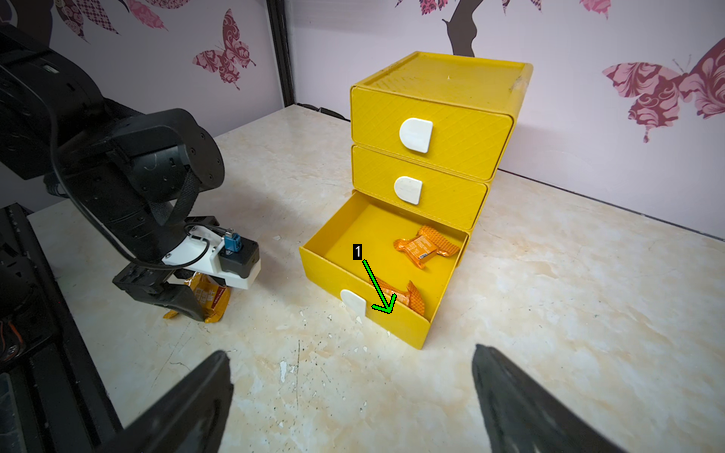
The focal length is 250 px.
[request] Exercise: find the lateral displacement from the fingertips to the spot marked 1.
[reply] right 1.6 inches
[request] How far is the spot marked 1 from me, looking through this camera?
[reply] 11.8 inches
